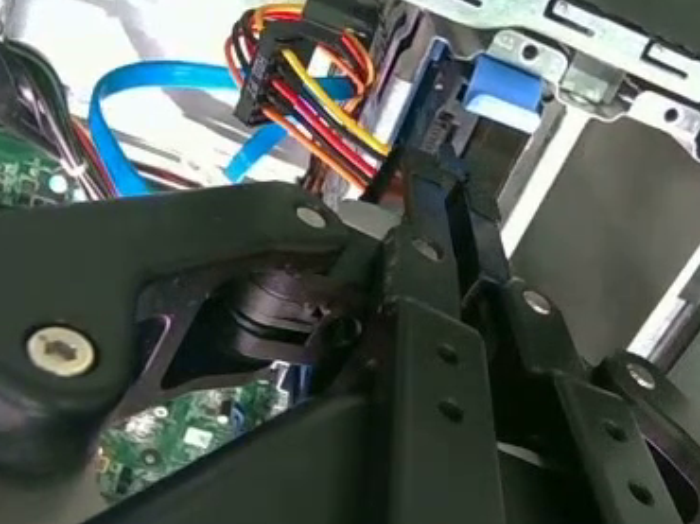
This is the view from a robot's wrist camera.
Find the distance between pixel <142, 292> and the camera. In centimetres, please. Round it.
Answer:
8 centimetres
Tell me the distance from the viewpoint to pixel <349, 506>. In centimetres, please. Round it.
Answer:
7 centimetres
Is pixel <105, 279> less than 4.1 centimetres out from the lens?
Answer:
no
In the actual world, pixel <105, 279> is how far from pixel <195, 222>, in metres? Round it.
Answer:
0.02 metres
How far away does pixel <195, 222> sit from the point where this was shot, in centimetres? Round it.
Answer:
10 centimetres
